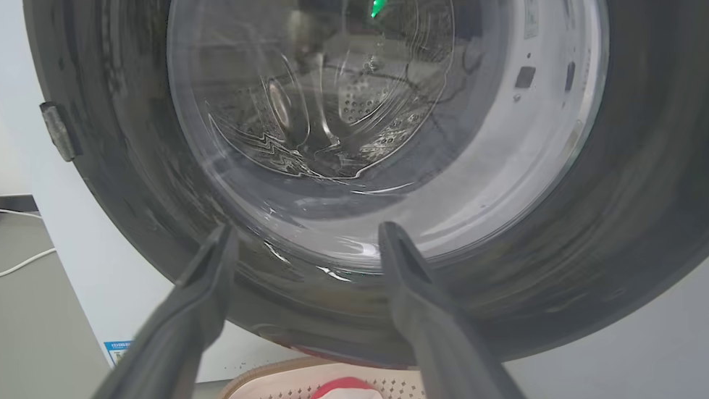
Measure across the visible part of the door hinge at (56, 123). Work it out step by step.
True size ≈ 4.7 cm
Endpoints: (48, 103), (72, 160)
Size in pixels = √((72 - 48)² + (160 - 103)²) = 62 px
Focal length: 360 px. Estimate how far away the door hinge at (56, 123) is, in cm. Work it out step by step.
Distance from the camera = focal length × true size / size in pixels = 360 × 4.7 / 62 = 27.3 cm
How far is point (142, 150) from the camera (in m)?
0.304
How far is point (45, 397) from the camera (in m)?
0.539
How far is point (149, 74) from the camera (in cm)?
28.9
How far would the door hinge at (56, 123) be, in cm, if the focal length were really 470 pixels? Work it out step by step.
Distance from the camera = focal length × true size / size in pixels = 470 × 4.7 / 62 = 35.6 cm
